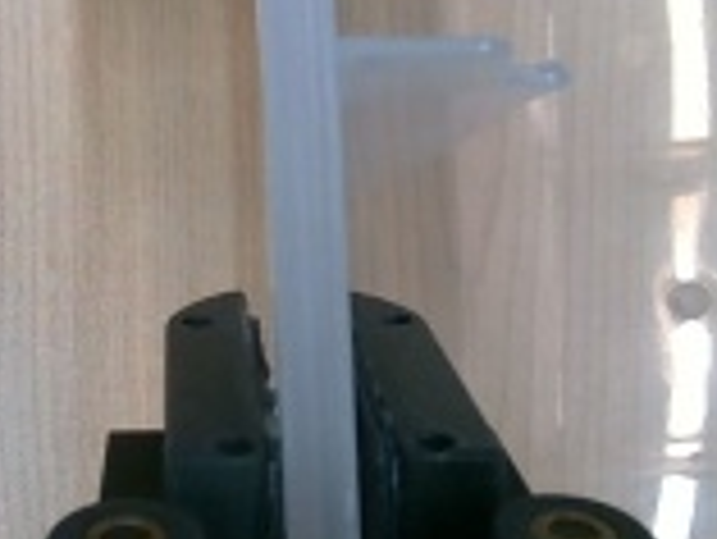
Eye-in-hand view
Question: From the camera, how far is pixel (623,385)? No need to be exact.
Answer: about 17 centimetres

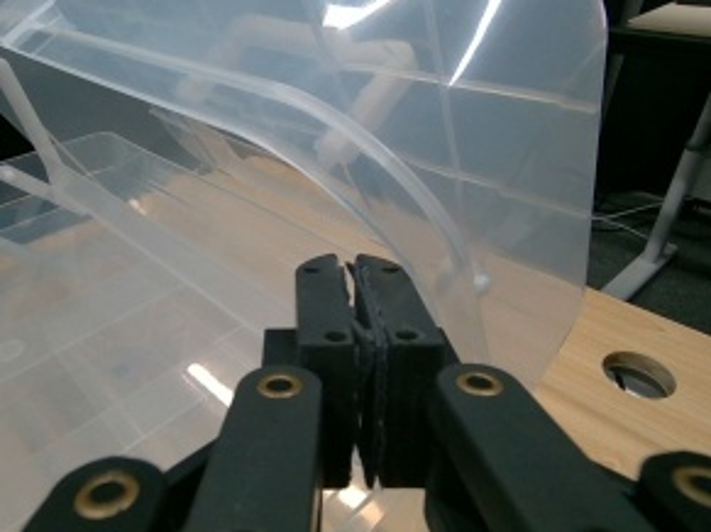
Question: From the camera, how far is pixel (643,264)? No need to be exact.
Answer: about 165 centimetres

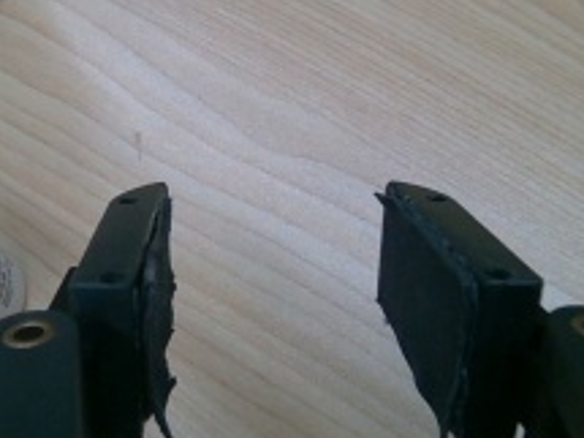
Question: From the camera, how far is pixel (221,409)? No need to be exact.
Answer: about 15 centimetres

